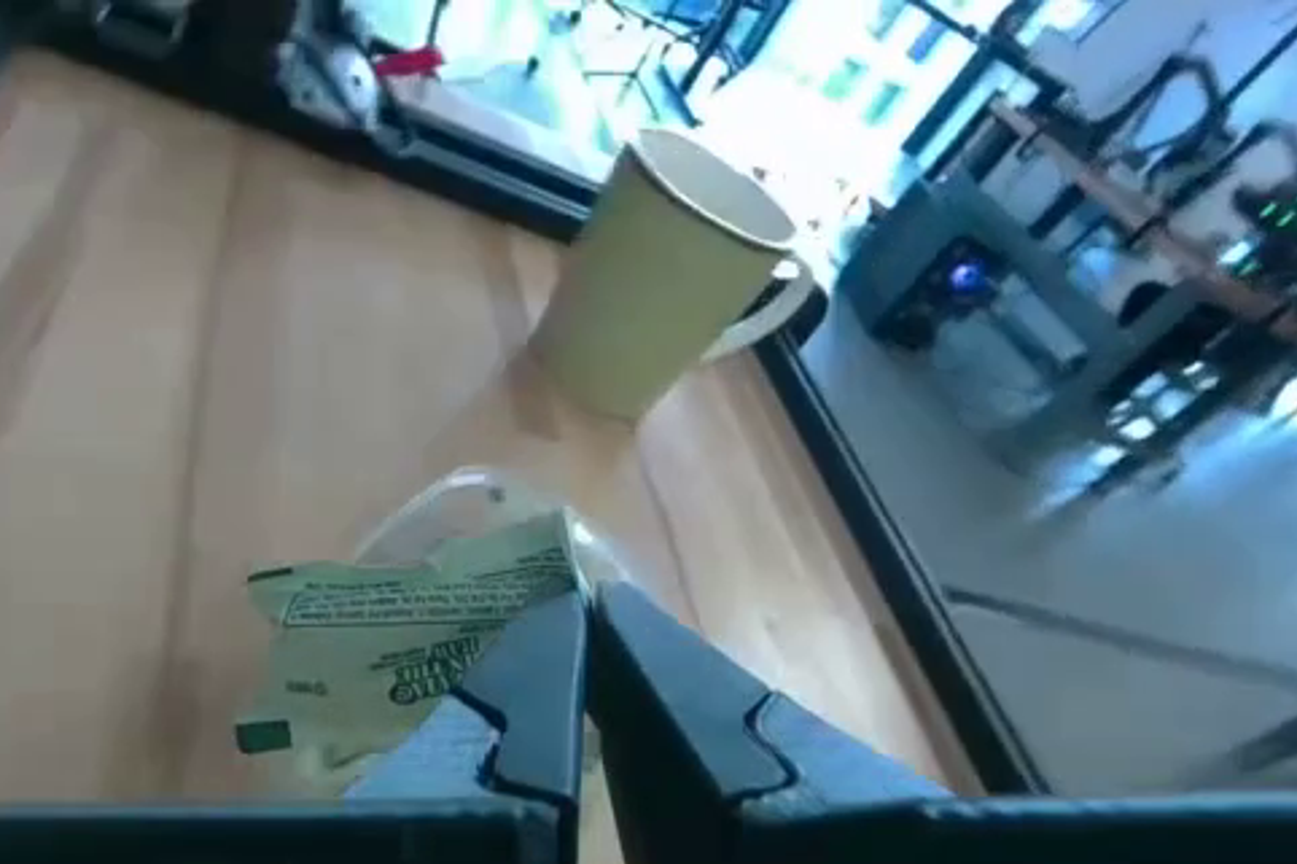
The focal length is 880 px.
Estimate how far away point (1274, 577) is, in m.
3.297
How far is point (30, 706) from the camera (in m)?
0.226
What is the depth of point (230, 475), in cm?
31.0
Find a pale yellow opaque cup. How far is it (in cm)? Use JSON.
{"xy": [679, 246], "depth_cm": 38.8}
